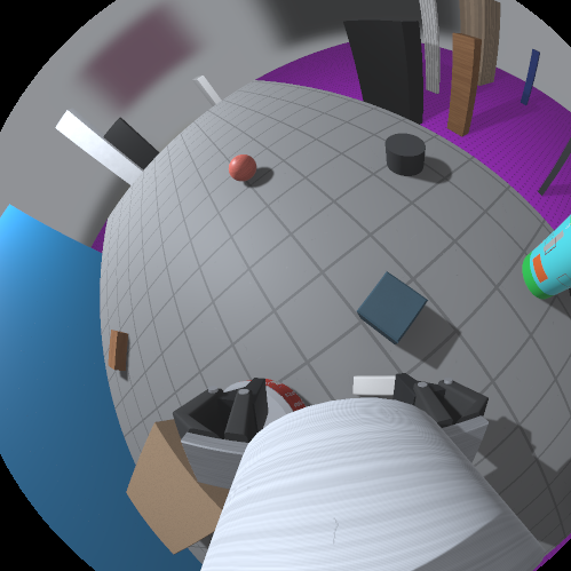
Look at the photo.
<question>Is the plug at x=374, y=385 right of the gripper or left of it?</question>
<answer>right</answer>
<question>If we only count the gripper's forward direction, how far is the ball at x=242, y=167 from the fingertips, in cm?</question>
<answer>15.1</answer>
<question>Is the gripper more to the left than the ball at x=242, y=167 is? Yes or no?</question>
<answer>no</answer>
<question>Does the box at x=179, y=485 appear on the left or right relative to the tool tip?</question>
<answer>left</answer>
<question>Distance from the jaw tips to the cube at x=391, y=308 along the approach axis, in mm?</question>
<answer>36</answer>
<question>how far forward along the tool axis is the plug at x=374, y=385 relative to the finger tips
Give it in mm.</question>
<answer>46</answer>
